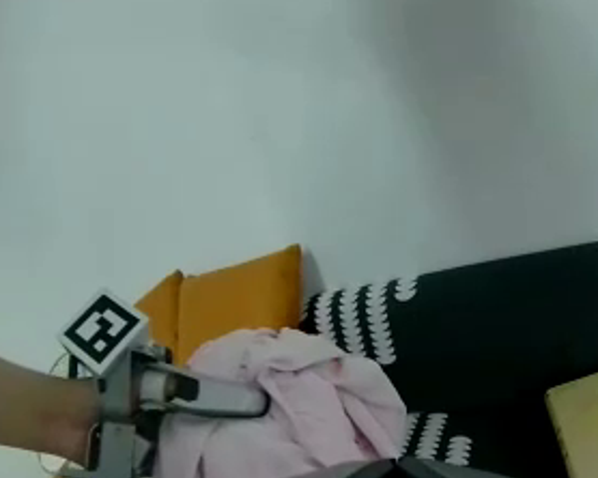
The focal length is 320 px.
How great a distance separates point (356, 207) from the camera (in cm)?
71.0

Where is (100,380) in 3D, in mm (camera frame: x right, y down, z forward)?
(-171, 106, 250)

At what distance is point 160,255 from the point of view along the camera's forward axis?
1.076 m

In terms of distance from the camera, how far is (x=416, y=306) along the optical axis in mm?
658

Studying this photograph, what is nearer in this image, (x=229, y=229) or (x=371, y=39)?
(x=371, y=39)

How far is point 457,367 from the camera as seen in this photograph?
58.8 centimetres

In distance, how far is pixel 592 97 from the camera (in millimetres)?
406

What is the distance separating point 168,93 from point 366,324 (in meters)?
0.766

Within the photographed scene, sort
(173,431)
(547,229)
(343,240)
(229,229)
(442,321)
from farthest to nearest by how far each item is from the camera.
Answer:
(229,229) > (343,240) > (442,321) > (547,229) > (173,431)

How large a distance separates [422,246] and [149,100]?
0.807 metres

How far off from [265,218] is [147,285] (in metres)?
0.607

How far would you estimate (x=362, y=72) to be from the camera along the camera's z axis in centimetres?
60.9

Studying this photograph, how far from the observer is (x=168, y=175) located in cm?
94.5

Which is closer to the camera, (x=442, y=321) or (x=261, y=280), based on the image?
(x=442, y=321)

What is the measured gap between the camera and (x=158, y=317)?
106.4 centimetres

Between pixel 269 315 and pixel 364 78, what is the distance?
1.814ft

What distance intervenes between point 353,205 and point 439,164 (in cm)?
20.4

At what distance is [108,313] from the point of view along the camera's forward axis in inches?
11.60

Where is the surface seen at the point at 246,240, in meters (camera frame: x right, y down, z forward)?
(-0.137, 0.002, 0.884)

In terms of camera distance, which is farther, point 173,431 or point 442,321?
point 442,321

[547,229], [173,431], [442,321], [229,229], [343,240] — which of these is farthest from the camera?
[229,229]

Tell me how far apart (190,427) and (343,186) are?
1.827 feet

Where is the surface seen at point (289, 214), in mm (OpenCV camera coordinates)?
(-23, -58, 796)
